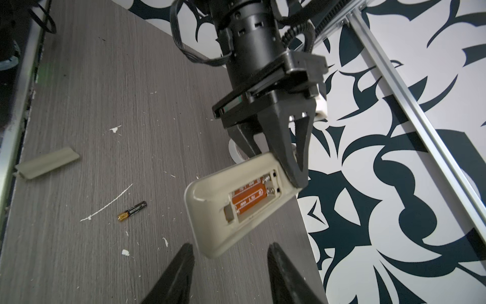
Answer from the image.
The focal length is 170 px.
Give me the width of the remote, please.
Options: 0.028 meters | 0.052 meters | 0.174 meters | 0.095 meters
0.052 meters
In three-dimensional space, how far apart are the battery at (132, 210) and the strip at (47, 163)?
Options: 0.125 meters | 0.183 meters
0.125 meters
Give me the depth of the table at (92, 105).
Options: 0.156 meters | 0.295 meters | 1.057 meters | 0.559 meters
0.295 meters
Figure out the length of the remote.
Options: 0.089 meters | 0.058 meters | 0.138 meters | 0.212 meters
0.089 meters
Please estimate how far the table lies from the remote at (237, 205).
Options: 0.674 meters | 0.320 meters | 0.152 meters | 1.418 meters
0.320 meters
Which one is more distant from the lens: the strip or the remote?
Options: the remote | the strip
the strip
